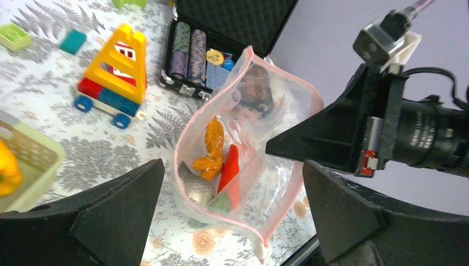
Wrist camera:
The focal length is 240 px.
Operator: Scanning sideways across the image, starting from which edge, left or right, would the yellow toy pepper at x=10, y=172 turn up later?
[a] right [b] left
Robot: a
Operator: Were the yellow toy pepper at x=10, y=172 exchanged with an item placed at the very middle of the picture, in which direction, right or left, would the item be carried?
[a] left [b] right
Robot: a
